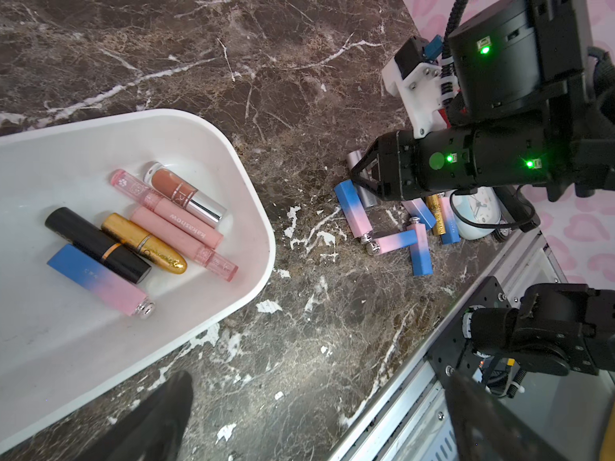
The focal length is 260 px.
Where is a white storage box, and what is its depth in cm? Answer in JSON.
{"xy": [44, 348], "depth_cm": 20.1}
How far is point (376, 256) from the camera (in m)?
0.361
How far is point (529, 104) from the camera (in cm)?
17.6
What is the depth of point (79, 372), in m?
0.204
